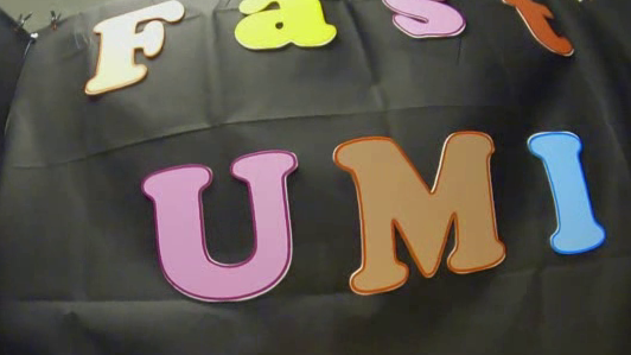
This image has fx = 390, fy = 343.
Let me check the distance from the point at (316, 316) to the point at (489, 71). Report lengths in cm. No need to be exact. Digits only.
=> 67
So how far away from us is the point at (497, 82) in this picture in cm? No need to be exact. Digits only.
=> 72
Range to the point at (352, 190) in cm? No need to be exact. Digits only.
=> 68
whats closer to the camera the point at (502, 248) or the point at (80, 62)
=> point at (502, 248)
what depth is the point at (489, 71) at
Report lengths in cm. No need to be exact. Digits only.
=> 73
